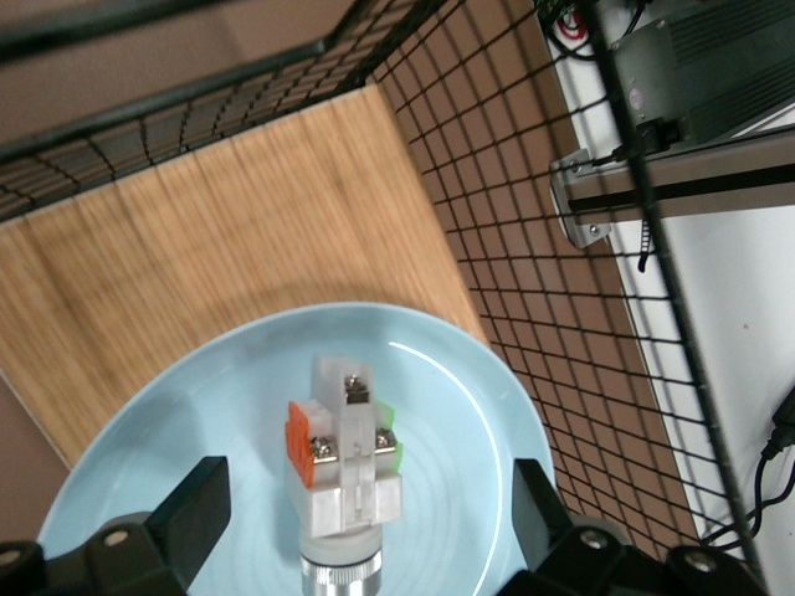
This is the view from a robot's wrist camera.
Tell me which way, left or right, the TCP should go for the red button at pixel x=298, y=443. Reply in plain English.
In this image, the red button at pixel x=298, y=443 sits on the gripper's left.
